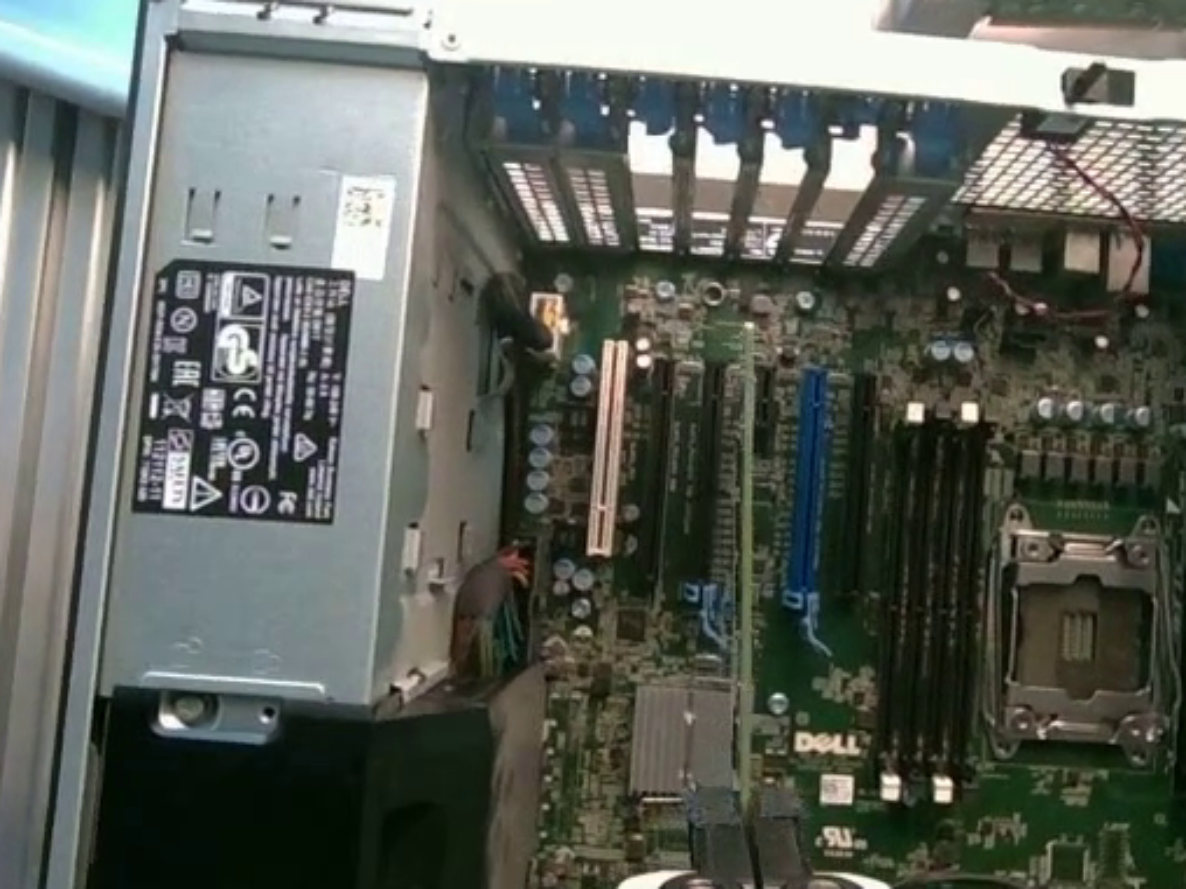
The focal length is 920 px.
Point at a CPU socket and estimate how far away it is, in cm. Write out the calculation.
Pixel: (1084, 638)
Edges: (1079, 741), (1085, 536)
Size in the image = sqrt((1085 - 1079)^2 + (741 - 536)^2) = 205 px
True size ≈ 8.3 cm
Depth = focal length * true size / size in the image = 920 * 8.3 / 205 = 37.2 cm
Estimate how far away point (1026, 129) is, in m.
0.258
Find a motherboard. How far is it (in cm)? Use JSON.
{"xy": [914, 547], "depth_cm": 37.5}
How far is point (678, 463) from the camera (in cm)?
37.7
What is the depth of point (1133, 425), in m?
0.380
